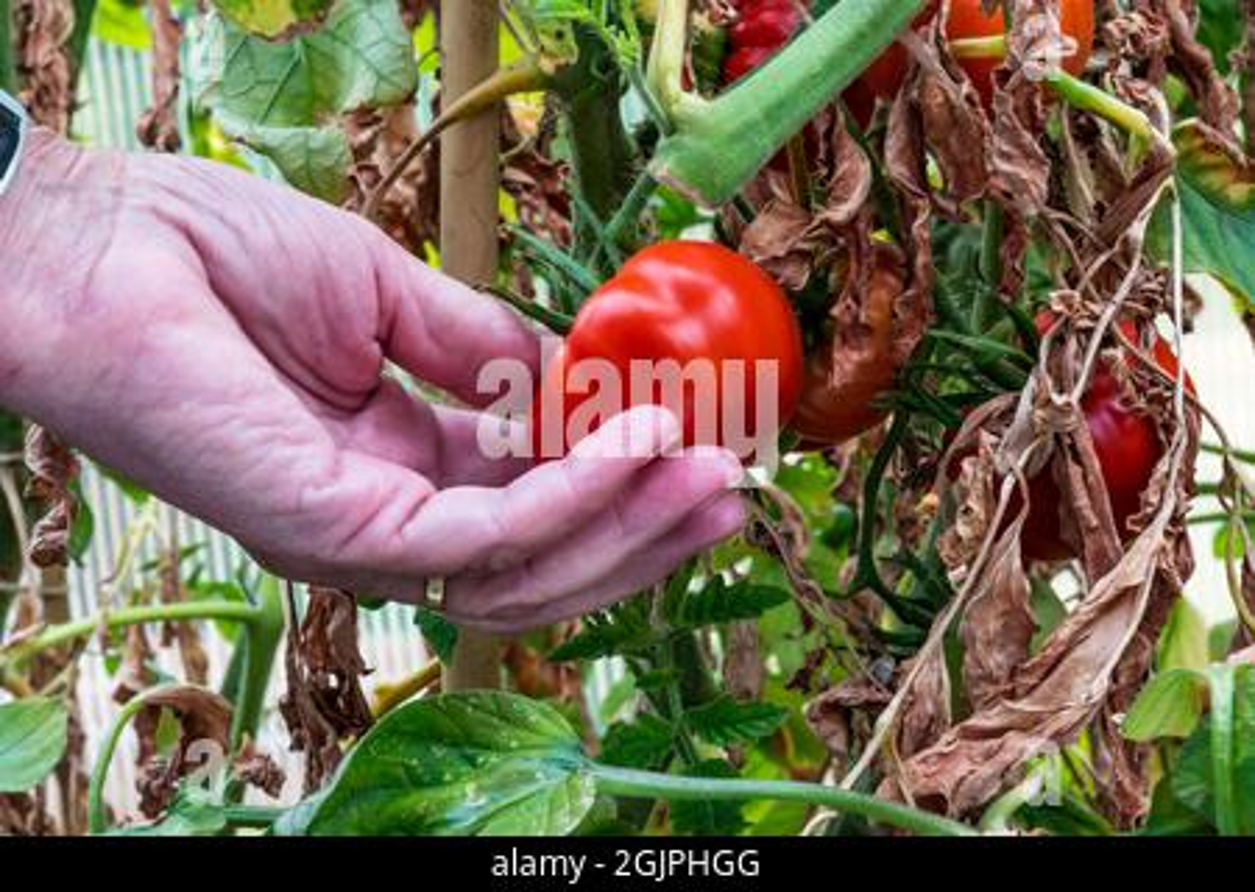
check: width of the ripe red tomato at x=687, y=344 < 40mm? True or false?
False.

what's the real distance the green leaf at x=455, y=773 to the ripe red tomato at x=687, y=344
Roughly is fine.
Straight line: 123mm.

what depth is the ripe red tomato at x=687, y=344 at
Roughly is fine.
Roughly 750mm from the viewpoint.

